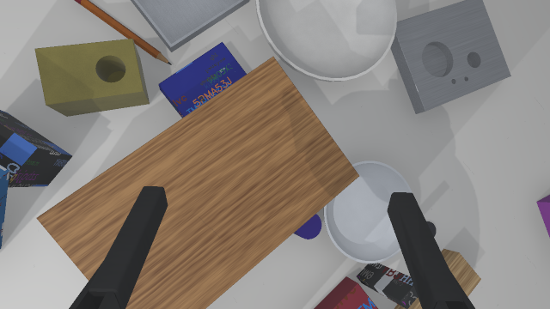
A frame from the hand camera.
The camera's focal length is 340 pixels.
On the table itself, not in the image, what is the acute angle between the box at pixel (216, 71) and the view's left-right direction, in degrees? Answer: 39
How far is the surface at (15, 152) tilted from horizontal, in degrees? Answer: 0
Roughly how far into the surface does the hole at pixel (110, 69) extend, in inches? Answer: 1.8
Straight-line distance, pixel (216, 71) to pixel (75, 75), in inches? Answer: 5.1
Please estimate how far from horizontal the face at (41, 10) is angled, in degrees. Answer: 0
